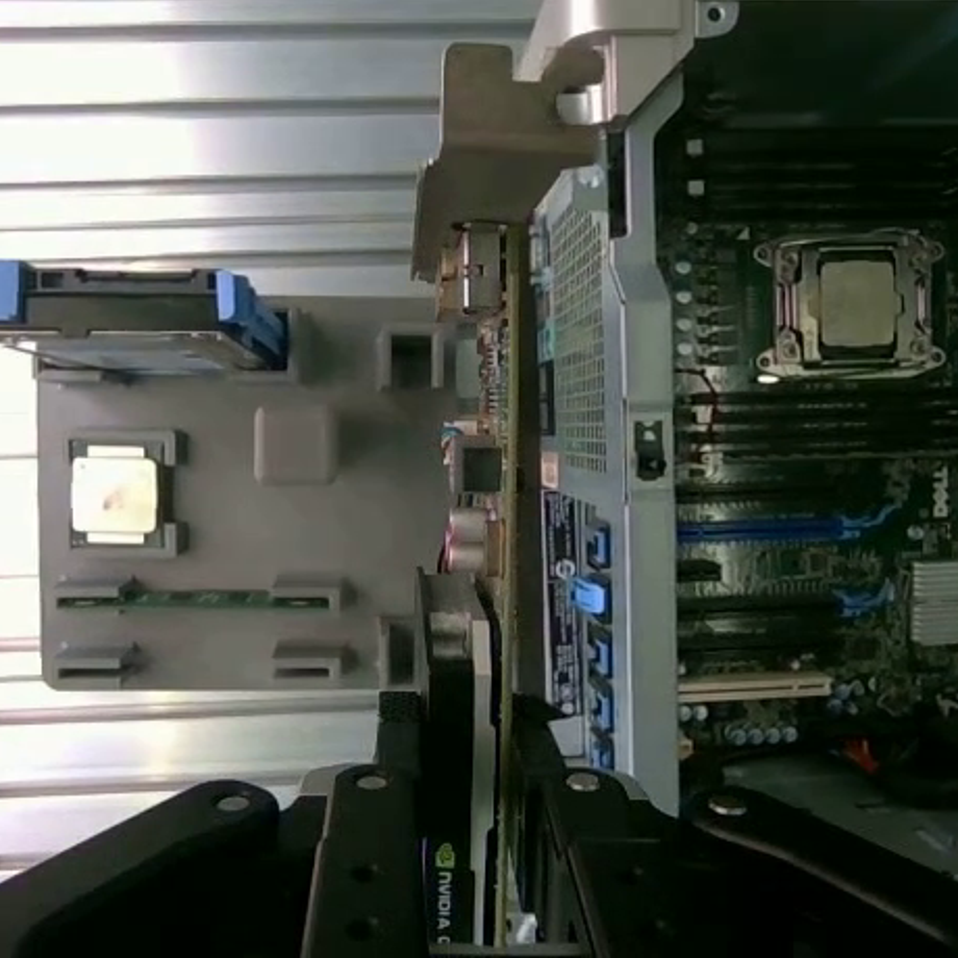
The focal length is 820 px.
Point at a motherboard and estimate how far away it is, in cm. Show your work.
Position in the image: (881, 290)
Opposite edges: (875, 134), (875, 723)
Size in the image = 723 - 134 = 589 px
Real size ≈ 30.9 cm
Depth = focal length × real size / size in the image = 820 × 30.9 / 589 = 43.0 cm
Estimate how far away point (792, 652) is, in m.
0.433
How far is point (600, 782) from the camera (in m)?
0.110
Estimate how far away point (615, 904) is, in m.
0.079
